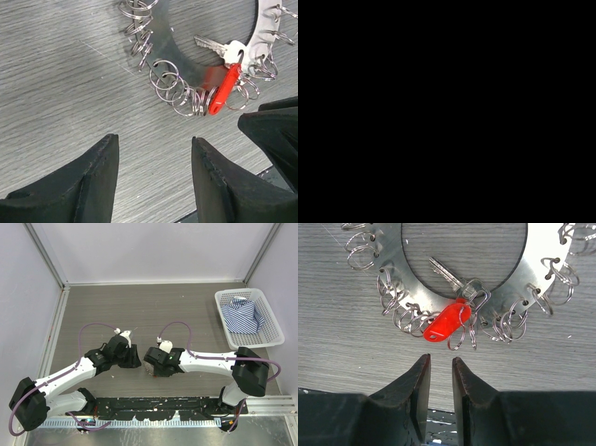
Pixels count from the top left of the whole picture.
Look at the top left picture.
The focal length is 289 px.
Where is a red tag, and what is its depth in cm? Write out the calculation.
Location: (223, 88)
Edge pixels: (211, 114), (239, 63)
Size in the image = sqrt((239 - 211)^2 + (114 - 63)^2) = 58 px
Real size ≈ 5.0 cm
Distance from the camera = focal length * real size / size in the image = 289 * 5.0 / 58 = 24.9 cm
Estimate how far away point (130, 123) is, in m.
0.224
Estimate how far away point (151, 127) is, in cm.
23.3
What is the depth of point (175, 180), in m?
0.259
